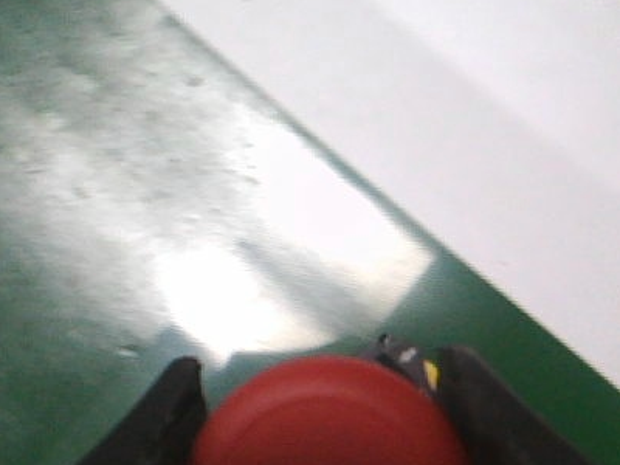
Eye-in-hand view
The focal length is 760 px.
How far away does the spot at (56, 30) sit from the point where this was shot?

approximately 222 millimetres

How far away does the spot at (433, 211) sit from the point where this was shot?

approximately 285 millimetres

How far away does the spot at (10, 28) sit from the point where this was shot?

approximately 222 millimetres

How far away does the spot at (502, 149) sit from the point where this was shot?

approximately 290 millimetres

How far away does the spot at (512, 248) sit from the point where this was shot?

approximately 283 millimetres

